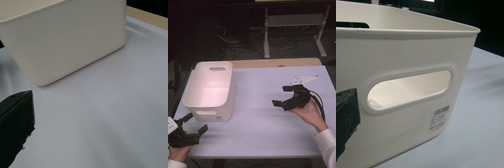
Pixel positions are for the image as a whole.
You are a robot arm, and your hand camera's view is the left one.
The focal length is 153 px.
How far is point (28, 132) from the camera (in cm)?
8.2
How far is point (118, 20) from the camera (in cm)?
30.8
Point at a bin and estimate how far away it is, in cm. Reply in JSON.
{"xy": [60, 34], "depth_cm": 26.0}
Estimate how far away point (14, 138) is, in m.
0.069
